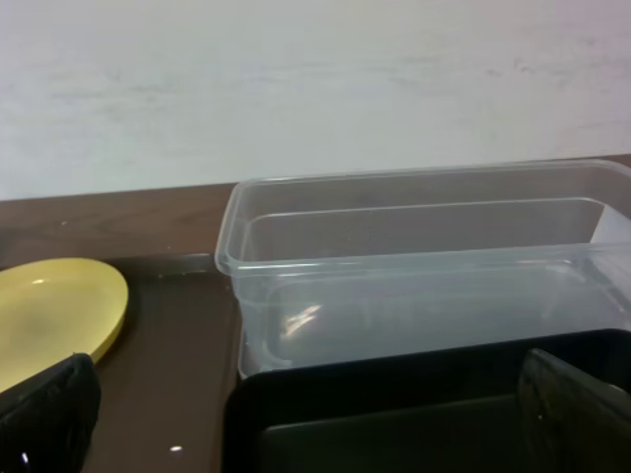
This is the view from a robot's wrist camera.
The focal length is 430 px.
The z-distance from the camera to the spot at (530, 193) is 0.37 m.
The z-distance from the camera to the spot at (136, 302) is 0.38 m.
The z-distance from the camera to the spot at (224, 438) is 0.23 m.
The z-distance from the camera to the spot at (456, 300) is 0.27 m.
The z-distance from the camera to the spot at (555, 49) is 0.55 m.
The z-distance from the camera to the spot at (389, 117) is 0.58 m.
